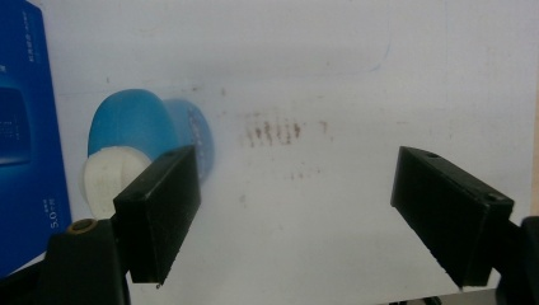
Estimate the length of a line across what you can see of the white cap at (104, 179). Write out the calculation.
Real span ~ 3.1 cm
Endpoints: (88, 202), (129, 147)
Span in pixels = sqrt((129 - 88)**2 + (202 - 147)**2) = 69 px
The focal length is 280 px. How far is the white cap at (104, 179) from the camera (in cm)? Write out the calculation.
Distance from the camera = focal length * real span / span in pixels = 280 * 3.1 / 69 = 12.6 cm
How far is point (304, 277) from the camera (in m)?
0.348
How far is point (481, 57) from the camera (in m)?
0.335
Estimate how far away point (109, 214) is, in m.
0.108
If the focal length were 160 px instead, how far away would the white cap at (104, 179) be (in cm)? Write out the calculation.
Distance from the camera = focal length * real span / span in pixels = 160 * 3.1 / 69 = 7.2 cm
